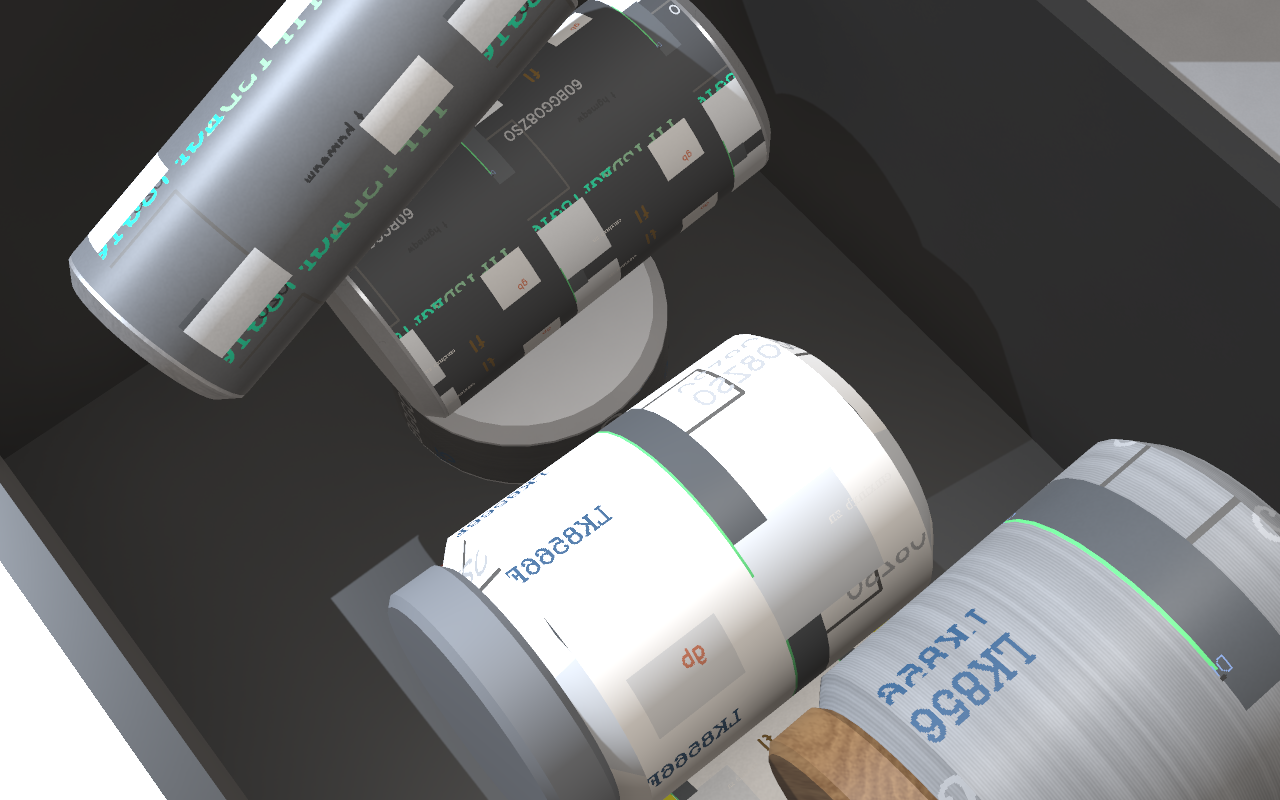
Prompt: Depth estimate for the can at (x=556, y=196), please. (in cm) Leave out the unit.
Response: 47.4

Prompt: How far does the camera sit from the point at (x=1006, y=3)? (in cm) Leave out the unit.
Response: 42.7

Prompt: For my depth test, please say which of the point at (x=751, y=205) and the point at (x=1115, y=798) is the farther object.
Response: point at (x=751, y=205)

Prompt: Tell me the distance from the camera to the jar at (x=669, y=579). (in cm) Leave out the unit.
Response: 38.6

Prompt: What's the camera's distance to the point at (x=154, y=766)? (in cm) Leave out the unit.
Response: 34.0

